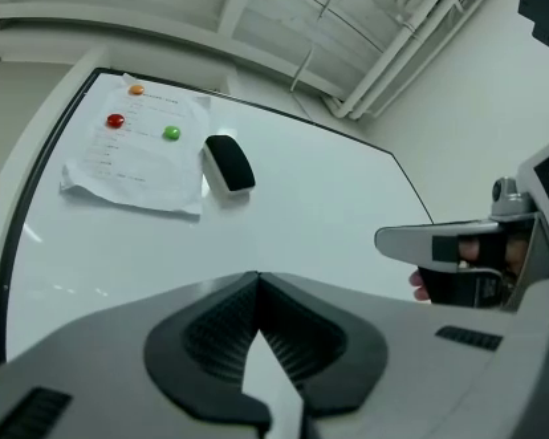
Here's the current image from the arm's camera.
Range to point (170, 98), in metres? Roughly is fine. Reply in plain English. Along the camera's viewing axis, point (170, 98) is 0.34 m out.
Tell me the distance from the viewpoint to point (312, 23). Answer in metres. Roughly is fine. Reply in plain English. Point (312, 23) lies at roughly 1.09 m from the camera.
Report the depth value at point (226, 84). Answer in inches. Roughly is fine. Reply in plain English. Point (226, 84) lies at roughly 41 in from the camera.
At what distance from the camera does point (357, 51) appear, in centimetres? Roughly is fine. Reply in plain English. From the lens, point (357, 51) is about 138 cm away.
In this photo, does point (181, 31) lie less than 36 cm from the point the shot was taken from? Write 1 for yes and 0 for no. 0
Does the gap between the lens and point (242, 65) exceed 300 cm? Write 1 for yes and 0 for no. 0
